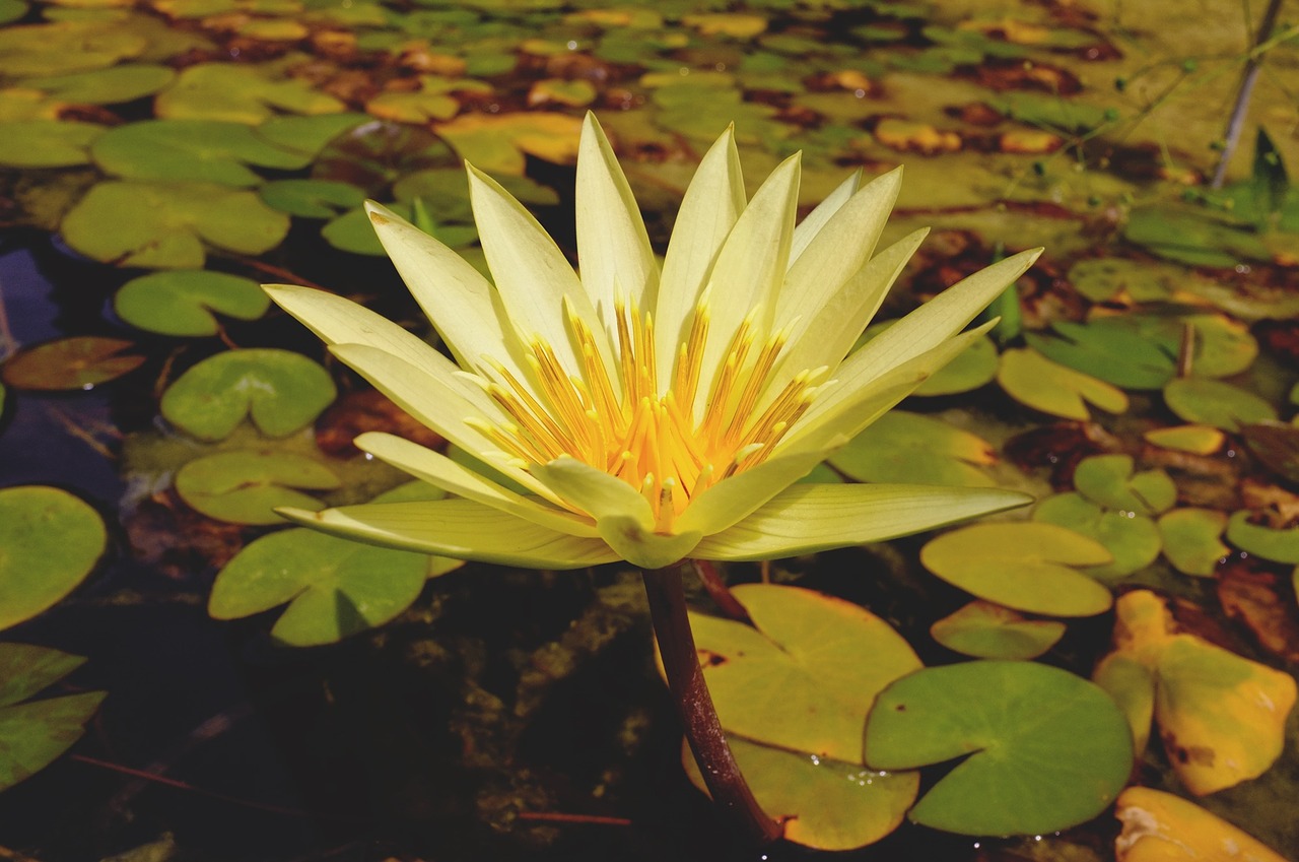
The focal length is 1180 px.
[INFO] width (the flower stem at (x=701, y=706)) (m): 0.005
[INFO] longest side of the green lily pad at (x=1005, y=745) (m): 0.047
